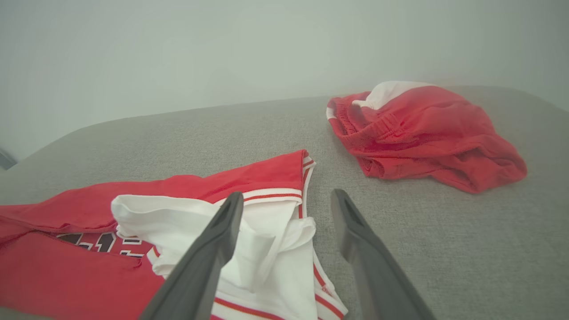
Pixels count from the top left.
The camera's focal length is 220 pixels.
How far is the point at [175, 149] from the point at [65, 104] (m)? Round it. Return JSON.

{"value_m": 0.86}

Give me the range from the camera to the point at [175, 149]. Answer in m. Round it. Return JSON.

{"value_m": 0.35}

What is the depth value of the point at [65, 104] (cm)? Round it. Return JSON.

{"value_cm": 82}

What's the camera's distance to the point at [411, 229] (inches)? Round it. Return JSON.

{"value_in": 7}

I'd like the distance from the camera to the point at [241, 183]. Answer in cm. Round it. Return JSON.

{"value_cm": 22}

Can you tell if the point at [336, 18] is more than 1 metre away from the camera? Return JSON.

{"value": false}

